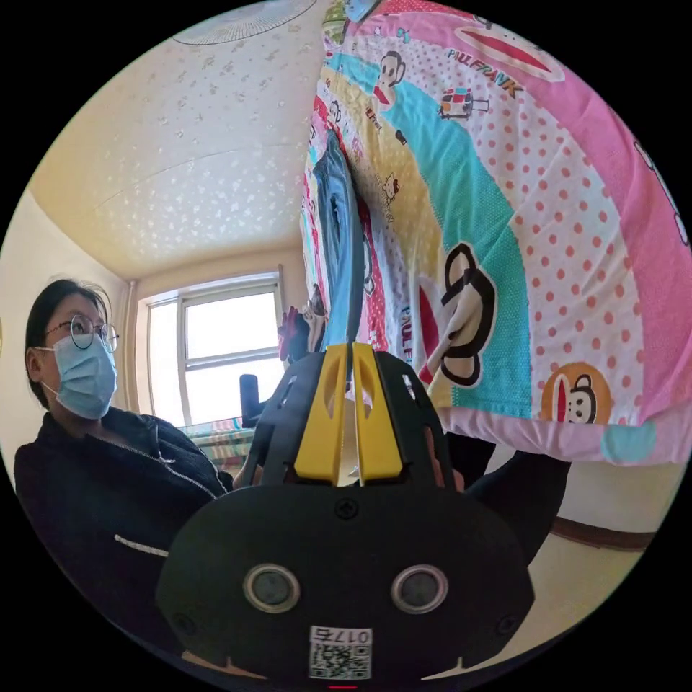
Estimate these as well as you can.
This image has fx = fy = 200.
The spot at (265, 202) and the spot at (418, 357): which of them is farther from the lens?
the spot at (265, 202)
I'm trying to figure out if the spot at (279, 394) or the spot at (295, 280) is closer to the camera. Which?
the spot at (279, 394)
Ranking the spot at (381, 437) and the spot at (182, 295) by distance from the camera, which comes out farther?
the spot at (182, 295)
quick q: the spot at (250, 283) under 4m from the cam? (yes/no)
yes
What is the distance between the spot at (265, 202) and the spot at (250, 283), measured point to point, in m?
0.97m
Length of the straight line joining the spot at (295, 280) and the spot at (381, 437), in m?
2.18m
